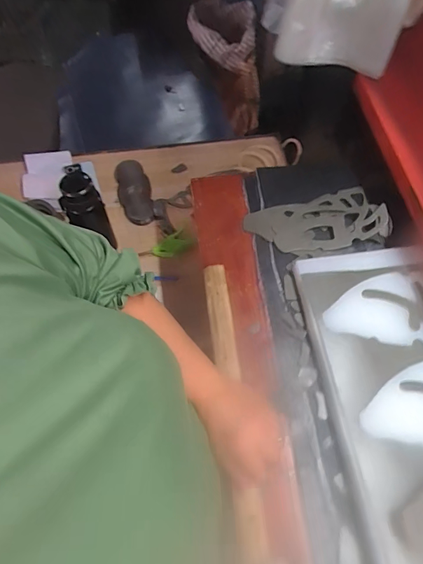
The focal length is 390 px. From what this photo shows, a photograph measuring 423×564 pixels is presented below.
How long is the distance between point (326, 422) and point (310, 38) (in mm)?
483

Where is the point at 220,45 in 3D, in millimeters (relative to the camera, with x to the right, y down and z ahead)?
(35, -955, 1593)

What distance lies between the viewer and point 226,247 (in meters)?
0.629

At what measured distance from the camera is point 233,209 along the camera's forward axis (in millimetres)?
674

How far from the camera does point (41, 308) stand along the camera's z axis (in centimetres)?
28.4

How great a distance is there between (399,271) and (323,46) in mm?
321

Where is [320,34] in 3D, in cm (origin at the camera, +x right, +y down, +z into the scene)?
(13.6, -30.8, 49.1)

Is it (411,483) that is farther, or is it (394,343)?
(394,343)

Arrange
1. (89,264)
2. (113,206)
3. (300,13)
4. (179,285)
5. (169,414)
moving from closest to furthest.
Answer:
(169,414)
(89,264)
(300,13)
(179,285)
(113,206)

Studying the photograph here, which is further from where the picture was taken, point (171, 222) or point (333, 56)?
point (171, 222)

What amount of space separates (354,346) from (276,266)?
16.7 cm

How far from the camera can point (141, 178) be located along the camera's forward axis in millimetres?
1015

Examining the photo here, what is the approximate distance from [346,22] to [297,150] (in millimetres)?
638

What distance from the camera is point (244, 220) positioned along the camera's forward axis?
65.5 cm

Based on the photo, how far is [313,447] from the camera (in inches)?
19.22

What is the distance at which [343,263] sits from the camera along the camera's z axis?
57.8 cm

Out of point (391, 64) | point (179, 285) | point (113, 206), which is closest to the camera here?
point (391, 64)

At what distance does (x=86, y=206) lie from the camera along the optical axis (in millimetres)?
787

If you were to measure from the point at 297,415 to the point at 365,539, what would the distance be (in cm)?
14.5

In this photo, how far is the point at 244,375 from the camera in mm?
527

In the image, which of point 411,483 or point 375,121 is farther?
point 375,121

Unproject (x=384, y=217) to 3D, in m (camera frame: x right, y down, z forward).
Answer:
(0.266, -0.098, 0.605)

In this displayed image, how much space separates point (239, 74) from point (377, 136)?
4.834ft
